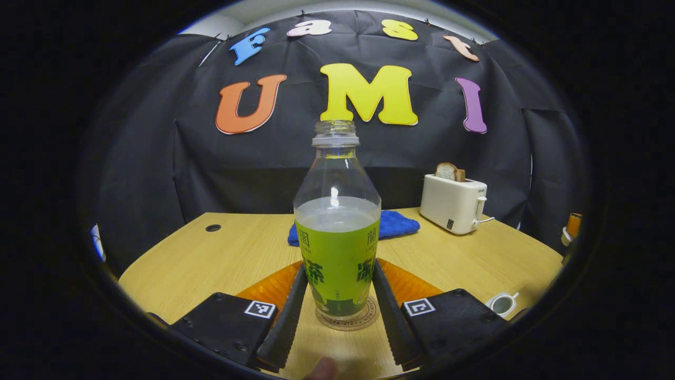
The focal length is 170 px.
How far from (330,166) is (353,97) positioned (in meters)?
0.497

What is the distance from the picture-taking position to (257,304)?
6.5cm

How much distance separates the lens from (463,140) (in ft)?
1.693

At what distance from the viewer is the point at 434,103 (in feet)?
1.547

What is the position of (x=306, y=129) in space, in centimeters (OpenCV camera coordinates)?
(-9.6, -22.8, 48.5)

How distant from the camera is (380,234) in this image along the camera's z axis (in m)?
0.371

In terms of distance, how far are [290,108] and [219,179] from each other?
37.4 centimetres

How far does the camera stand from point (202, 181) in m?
0.502

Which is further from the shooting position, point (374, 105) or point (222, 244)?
point (374, 105)

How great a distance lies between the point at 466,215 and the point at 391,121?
1.287 feet

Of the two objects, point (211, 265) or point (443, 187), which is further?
point (443, 187)

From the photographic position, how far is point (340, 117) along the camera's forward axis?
0.476 m

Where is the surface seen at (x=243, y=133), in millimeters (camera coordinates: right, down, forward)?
(-319, -234, 476)

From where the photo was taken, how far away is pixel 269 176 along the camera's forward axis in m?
0.505

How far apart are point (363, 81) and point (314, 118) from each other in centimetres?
23.0

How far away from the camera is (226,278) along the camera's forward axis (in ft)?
0.665

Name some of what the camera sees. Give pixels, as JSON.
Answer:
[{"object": "uncapped water bottle", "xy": [337, 231]}]

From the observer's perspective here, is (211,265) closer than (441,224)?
Yes
